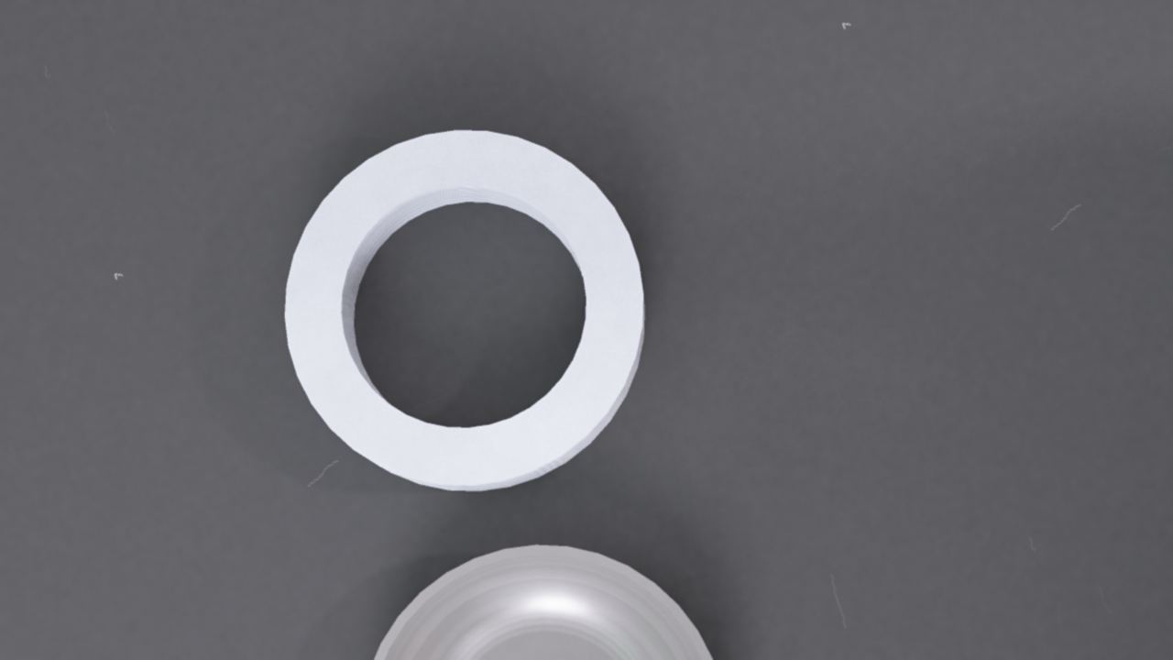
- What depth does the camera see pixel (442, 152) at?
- About 62.7 cm
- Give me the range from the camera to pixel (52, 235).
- About 65.4 cm
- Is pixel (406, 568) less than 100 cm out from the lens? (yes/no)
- Yes
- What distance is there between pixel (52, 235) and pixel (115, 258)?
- About 2.3 cm
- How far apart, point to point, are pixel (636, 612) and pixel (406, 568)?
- About 7.5 cm
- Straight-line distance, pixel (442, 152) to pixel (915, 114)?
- About 15.2 cm
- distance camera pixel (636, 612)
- About 61.4 cm
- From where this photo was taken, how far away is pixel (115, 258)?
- About 65.1 cm
